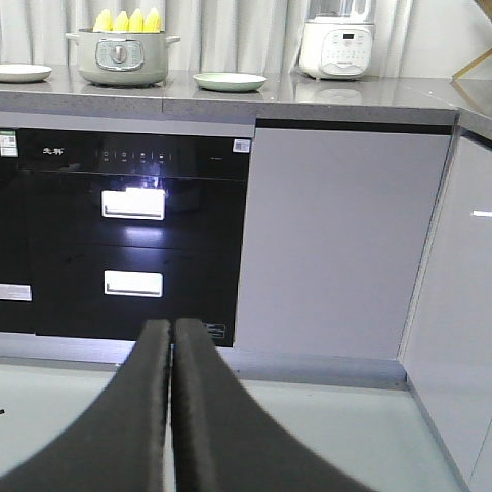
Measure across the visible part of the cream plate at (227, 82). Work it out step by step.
Real size ≈ 17.2 cm
Endpoints: (197, 82), (263, 82)
Size in pixels = 263 - 197 = 66 px
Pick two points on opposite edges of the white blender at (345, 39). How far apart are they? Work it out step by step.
Real size ≈ 20.9 cm
Endpoints: (302, 39), (372, 39)
Size in pixels = 372 - 302 = 70 px
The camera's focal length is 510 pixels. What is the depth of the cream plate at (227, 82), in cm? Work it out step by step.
Depth = focal length * real size / size in pixels = 510 * 17.2 / 66 = 132.9 cm
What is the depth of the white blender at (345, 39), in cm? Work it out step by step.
Depth = focal length * real size / size in pixels = 510 * 20.9 / 70 = 152.3 cm
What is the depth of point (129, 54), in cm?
135.6
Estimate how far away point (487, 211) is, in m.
1.036
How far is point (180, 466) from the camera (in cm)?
9.5
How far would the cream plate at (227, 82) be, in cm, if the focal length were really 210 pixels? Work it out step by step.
Depth = focal length * real size / size in pixels = 210 * 17.2 / 66 = 54.7 cm
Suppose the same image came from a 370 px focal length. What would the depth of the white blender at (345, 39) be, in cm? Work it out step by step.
Depth = focal length * real size / size in pixels = 370 * 20.9 / 70 = 110.5 cm
